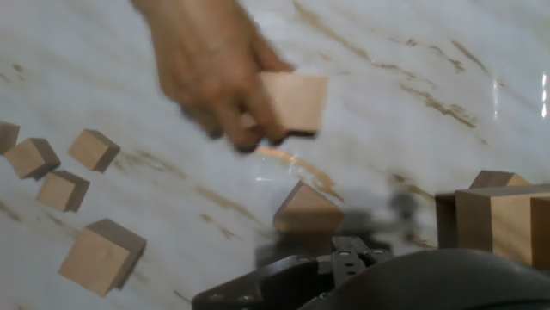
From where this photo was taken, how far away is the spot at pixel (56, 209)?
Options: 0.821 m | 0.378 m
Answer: 0.378 m
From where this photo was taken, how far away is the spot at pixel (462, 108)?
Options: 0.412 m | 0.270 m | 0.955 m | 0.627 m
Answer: 0.412 m
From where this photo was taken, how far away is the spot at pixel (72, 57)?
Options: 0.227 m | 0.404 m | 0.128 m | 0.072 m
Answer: 0.404 m
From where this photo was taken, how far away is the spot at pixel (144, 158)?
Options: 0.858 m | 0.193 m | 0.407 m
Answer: 0.407 m
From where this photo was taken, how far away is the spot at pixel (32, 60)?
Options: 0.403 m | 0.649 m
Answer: 0.403 m
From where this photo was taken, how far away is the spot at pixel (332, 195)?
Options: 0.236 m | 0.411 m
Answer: 0.411 m
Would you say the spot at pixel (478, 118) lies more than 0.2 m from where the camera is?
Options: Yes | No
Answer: Yes
